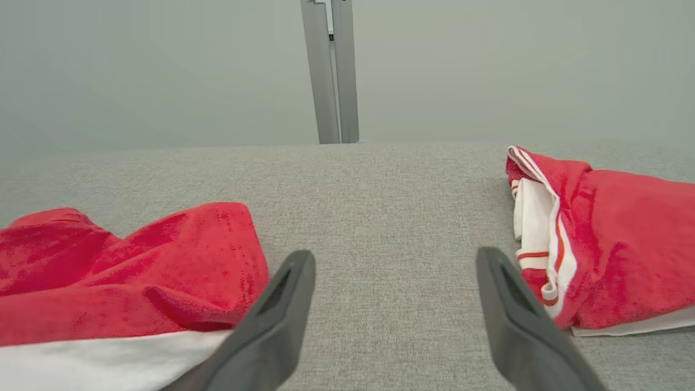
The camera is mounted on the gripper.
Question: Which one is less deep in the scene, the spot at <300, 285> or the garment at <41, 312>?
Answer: The spot at <300, 285>.

